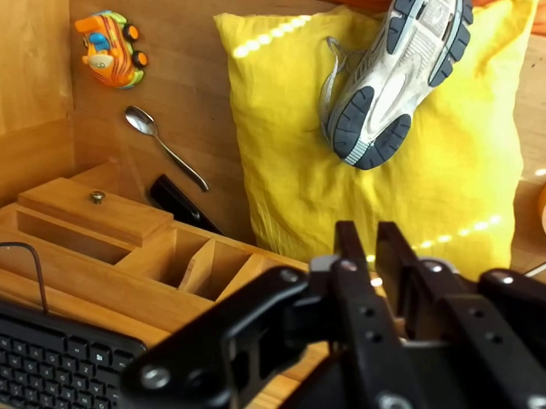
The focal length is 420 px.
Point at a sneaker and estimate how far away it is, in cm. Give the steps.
Position in the image: (412, 54)
Edges: (363, 55), (429, 93)
Span in the image = √((429 - 363)² + (93 - 55)²) = 76 px
Real span ≈ 9.1 cm
Depth = focal length × real span / span in the image = 420 × 9.1 / 76 = 50.3 cm
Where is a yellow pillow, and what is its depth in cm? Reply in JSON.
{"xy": [440, 189], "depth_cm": 54.8}
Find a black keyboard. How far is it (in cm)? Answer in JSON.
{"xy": [33, 359], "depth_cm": 40.3}
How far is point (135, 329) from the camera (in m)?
0.402
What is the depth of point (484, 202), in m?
0.551
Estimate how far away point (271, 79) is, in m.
0.559
